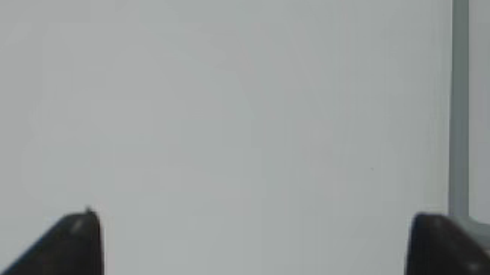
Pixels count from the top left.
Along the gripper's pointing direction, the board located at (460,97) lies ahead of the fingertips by 31 centimetres.
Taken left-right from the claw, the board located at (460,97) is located 13 centimetres right.
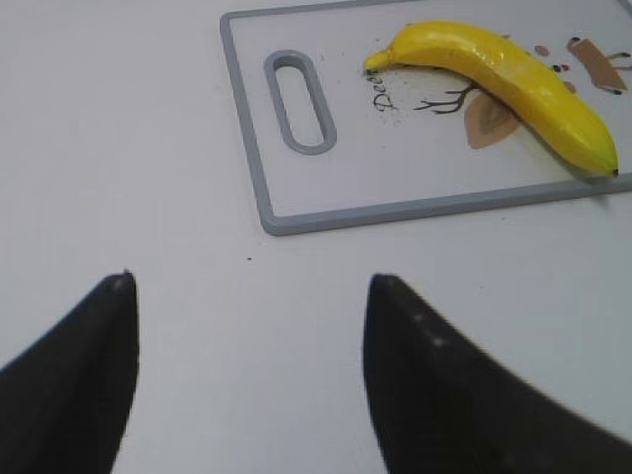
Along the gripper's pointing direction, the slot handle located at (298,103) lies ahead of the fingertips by 35 centimetres.
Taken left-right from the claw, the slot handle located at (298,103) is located 4 centimetres right.
